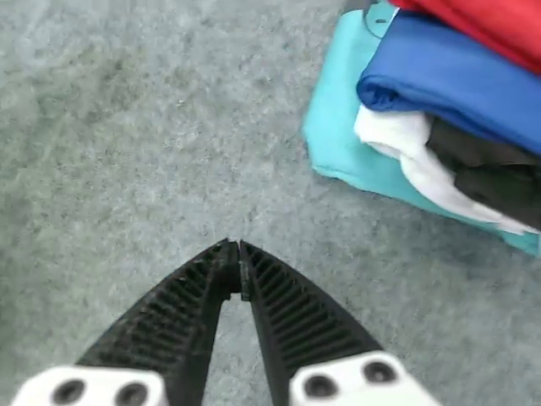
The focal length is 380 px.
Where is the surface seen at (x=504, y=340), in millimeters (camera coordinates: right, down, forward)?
(130, 78, 210)

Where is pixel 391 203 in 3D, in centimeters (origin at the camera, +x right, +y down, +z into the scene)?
(7.1, 0.3, 21.6)

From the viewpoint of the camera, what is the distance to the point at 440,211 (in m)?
0.209

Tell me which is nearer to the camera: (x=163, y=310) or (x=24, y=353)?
(x=163, y=310)

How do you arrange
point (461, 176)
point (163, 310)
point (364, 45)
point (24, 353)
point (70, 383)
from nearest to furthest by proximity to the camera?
point (70, 383) → point (163, 310) → point (461, 176) → point (24, 353) → point (364, 45)

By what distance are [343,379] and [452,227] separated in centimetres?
17.0

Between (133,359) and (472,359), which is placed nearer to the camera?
(133,359)

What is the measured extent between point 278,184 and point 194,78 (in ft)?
0.249

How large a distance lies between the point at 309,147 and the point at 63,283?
14.2cm

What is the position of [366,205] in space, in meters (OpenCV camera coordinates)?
(0.056, 0.004, 0.214)

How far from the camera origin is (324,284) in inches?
8.01

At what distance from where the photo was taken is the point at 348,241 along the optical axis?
0.685ft

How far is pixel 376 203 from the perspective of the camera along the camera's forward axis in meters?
0.215

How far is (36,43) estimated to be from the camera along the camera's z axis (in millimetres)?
208

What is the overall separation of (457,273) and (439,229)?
26 millimetres

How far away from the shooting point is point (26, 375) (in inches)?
7.10

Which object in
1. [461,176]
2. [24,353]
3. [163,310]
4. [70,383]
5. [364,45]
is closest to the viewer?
[70,383]

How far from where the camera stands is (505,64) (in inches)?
5.35

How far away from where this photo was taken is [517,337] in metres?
0.211

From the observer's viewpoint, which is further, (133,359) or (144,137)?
(144,137)

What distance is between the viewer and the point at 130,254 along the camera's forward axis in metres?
0.195

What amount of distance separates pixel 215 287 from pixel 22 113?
0.523 feet
